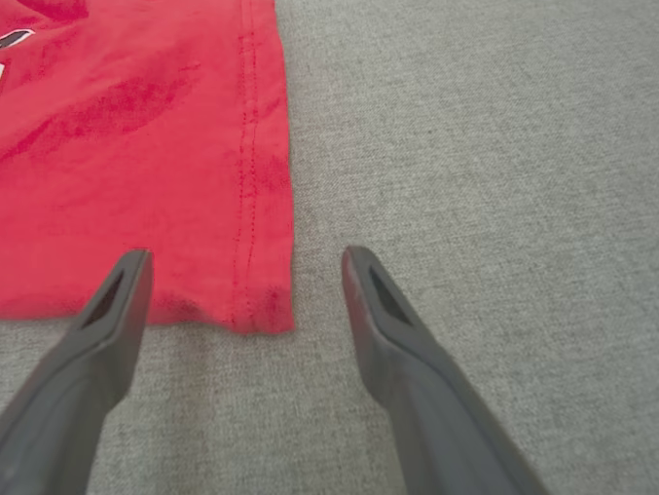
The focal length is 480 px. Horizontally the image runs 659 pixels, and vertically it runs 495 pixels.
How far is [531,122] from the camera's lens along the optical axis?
0.180 meters

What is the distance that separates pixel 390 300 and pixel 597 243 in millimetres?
85

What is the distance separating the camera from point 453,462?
6.6 cm

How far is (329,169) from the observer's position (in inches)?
6.69

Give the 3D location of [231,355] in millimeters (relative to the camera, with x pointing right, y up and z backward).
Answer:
(-27, -30, -131)

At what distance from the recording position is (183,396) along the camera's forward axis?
0.411ft

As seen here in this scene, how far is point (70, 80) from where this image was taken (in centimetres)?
20.6

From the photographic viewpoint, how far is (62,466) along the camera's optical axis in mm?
63

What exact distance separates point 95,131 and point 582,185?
179 mm

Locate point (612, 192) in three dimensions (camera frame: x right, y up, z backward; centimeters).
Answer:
(8.8, 1.7, -16.0)

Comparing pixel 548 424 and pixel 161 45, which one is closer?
pixel 548 424

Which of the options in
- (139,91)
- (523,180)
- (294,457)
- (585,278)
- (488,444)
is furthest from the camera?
(139,91)

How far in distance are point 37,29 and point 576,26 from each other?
0.884 feet

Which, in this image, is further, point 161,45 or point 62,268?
point 161,45

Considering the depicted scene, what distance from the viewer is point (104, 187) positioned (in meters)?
0.168

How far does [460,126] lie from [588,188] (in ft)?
0.152

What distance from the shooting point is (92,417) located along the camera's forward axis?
0.074 m

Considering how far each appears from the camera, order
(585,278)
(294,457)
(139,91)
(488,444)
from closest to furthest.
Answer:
(488,444) → (294,457) → (585,278) → (139,91)

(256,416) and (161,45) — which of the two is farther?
(161,45)

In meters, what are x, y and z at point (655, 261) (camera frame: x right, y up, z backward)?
(0.092, -0.004, -0.145)

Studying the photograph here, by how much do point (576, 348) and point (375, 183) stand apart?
0.076 m

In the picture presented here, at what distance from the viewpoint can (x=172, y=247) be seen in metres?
0.150

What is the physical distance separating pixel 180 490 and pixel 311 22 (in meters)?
0.212
